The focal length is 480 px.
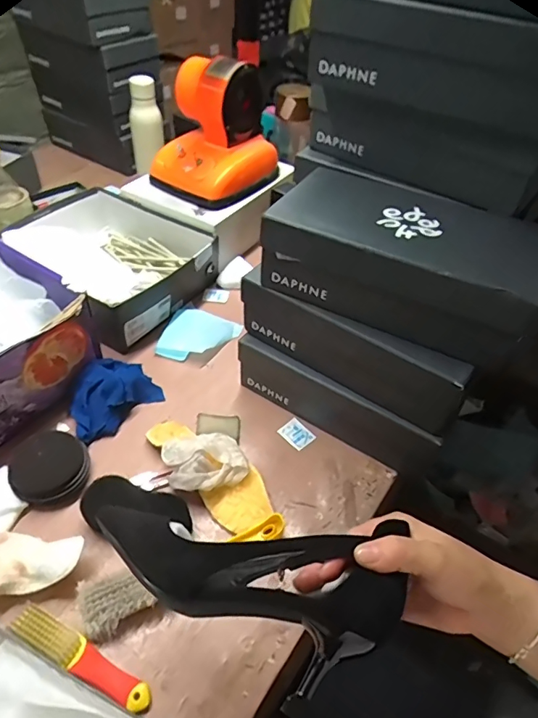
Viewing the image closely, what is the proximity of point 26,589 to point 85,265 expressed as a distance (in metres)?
0.50

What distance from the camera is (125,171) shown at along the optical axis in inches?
44.70

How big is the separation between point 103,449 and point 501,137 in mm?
591

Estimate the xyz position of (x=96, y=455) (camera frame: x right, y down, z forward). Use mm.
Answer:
(-229, 128, 640)

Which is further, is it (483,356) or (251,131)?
(251,131)

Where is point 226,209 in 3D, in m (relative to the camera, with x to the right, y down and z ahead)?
(-0.074, -0.260, 0.843)

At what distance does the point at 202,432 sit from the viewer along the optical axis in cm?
65.8

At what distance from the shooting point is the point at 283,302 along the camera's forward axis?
592mm

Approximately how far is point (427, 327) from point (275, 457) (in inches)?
10.72

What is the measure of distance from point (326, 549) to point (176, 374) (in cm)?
45.6

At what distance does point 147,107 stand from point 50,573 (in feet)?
2.86

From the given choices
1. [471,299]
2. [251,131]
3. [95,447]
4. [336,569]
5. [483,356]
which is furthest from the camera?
[251,131]

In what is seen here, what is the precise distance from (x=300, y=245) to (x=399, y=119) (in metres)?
0.19

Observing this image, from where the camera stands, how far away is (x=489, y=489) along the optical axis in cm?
105.9

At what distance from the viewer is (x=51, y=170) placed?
1.23 m

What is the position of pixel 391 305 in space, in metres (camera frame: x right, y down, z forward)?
(0.131, -0.057, 0.518)

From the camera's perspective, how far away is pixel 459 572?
1.071 ft

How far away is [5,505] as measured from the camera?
561 millimetres

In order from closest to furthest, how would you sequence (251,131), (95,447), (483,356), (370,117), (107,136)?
(483,356) < (370,117) < (95,447) < (251,131) < (107,136)

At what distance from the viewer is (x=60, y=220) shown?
0.94 meters

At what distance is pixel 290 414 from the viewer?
0.70m

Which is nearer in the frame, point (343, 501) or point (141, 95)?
point (343, 501)

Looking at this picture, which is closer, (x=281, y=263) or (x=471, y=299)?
(x=471, y=299)
